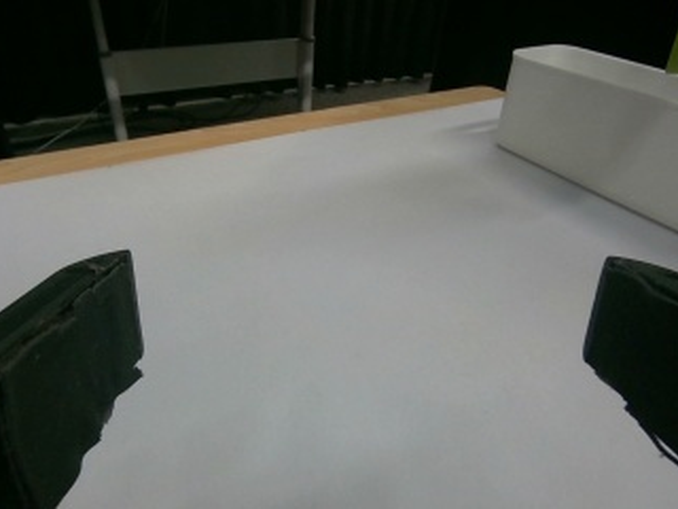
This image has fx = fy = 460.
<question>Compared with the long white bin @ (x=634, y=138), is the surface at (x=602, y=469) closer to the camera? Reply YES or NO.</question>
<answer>YES</answer>
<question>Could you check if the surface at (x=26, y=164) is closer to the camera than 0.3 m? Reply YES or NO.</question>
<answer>NO</answer>
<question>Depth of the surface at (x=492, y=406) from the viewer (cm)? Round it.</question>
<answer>Roughly 24 cm.</answer>
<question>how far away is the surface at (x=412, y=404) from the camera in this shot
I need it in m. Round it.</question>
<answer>Approximately 0.23 m.</answer>
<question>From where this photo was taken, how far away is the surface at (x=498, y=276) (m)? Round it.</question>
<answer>It's 0.32 m away.</answer>
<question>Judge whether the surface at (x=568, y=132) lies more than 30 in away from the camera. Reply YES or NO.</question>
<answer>NO</answer>
